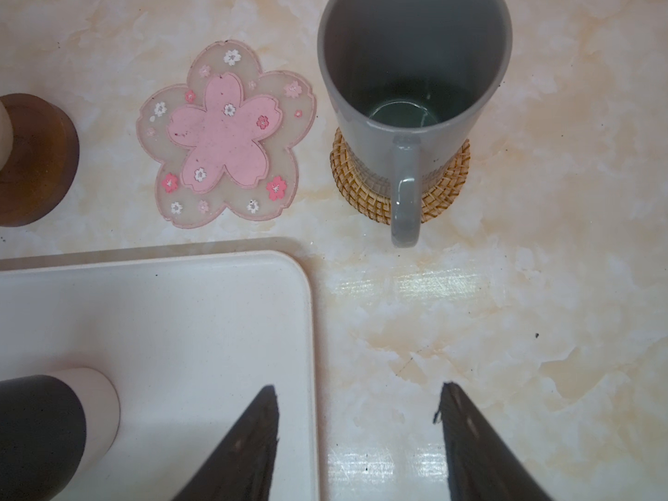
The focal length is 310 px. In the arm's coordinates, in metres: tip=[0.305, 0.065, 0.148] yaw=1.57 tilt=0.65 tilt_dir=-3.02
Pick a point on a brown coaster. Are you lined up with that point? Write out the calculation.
Brown coaster: pixel (365, 200)
Spot straight below the gripper: (372, 334)
Gap right in the picture: about -0.004 m
Gap up in the picture: about 0.094 m
Picture right, in the arm's axes = (cos(yaw), sin(yaw)) = (cos(1.57), sin(1.57)) = (0.001, 1.000)
Picture up, in the arm's axes = (-sin(yaw), cos(yaw)) = (-1.000, 0.001)
Move = gap right * picture right + gap up * picture up = -0.004 * (0.001, 1.000) + 0.094 * (-1.000, 0.001) = (-0.094, -0.004) m
Goal = tip + move = (0.305, 0.065) + (-0.094, -0.004) = (0.211, 0.061) m
Distance to move = sqrt((-0.094)^2 + (-0.004)^2) = 0.094 m
Lined up (within 0.02 m)? 0.094 >= 0.02, so no
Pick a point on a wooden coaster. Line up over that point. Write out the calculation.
Wooden coaster: pixel (30, 186)
Spot straight below the gripper: (372, 334)
Gap right in the picture: about -0.283 m
Gap up in the picture: about 0.111 m
Picture right, in the arm's axes = (cos(yaw), sin(yaw)) = (cos(1.57), sin(1.57)) = (0.001, 1.000)
Picture up, in the arm's axes = (-sin(yaw), cos(yaw)) = (-1.000, 0.001)
Move = gap right * picture right + gap up * picture up = -0.283 * (0.001, 1.000) + 0.111 * (-1.000, 0.001) = (-0.111, -0.283) m
Goal = tip + move = (0.305, 0.065) + (-0.111, -0.283) = (0.194, -0.218) m
Distance to move = sqrt((-0.111)^2 + (-0.283)^2) = 0.304 m
Lined up before moving (within 0.02 m)? 0.304 >= 0.02, so no
